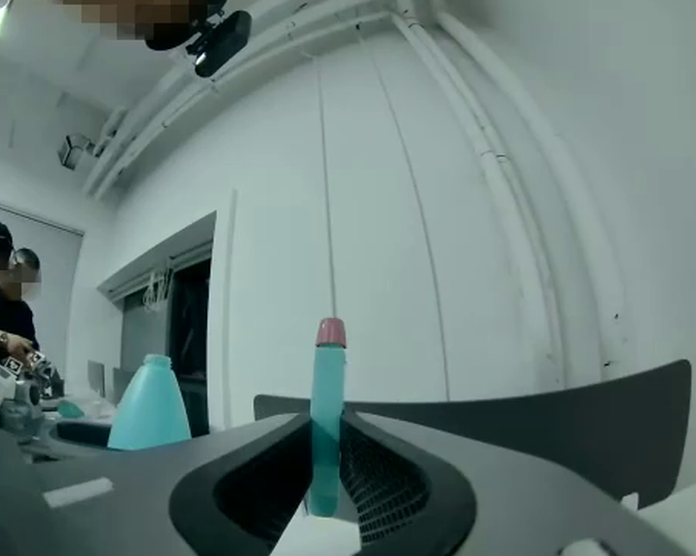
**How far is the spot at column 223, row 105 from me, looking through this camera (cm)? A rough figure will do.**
133

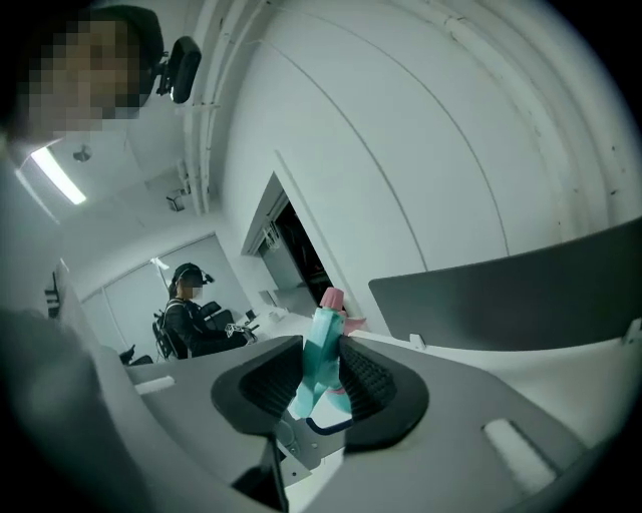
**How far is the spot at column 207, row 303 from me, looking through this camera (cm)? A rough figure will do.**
205

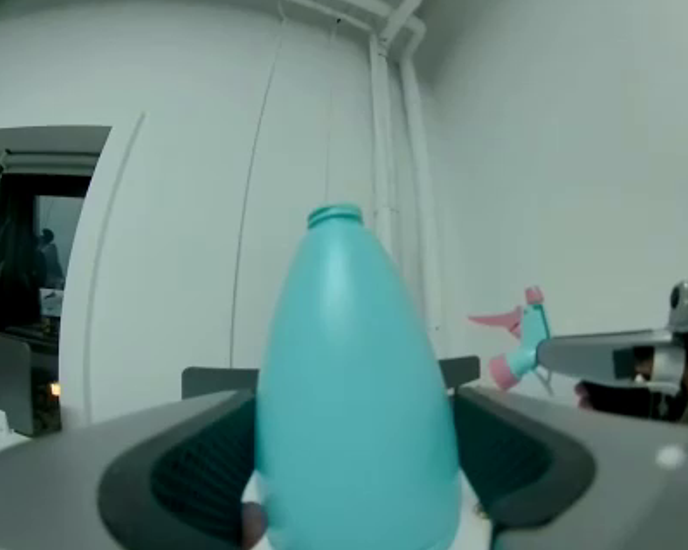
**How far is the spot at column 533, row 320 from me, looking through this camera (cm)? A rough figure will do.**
19

